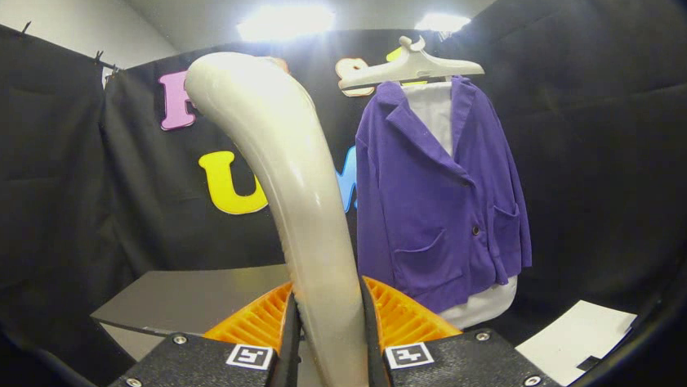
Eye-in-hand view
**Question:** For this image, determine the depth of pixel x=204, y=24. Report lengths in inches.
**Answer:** Depth: 69.8in.

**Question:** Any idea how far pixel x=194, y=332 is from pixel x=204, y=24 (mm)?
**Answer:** Looks like 2735mm.

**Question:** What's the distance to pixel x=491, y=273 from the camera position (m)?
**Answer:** Depth: 0.519m.

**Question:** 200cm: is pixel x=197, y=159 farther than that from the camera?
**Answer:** no

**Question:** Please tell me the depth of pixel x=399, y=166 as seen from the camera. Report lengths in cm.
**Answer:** 52.5cm.

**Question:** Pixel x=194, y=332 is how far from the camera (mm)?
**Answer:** I'd say 323mm.

